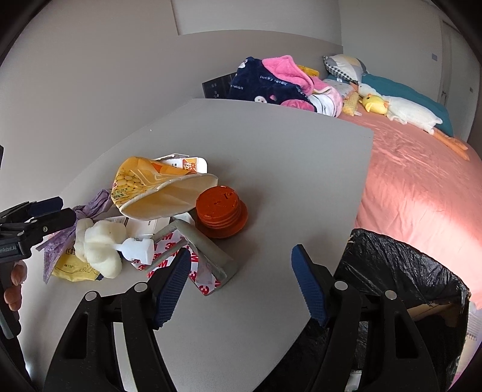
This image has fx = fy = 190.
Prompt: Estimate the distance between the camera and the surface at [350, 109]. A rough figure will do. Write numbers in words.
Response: Nine hundred three millimetres

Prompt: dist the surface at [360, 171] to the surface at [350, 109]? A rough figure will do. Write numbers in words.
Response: One thousand forty-three millimetres

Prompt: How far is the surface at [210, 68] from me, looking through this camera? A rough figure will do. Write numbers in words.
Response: Four hundred seventy-eight millimetres

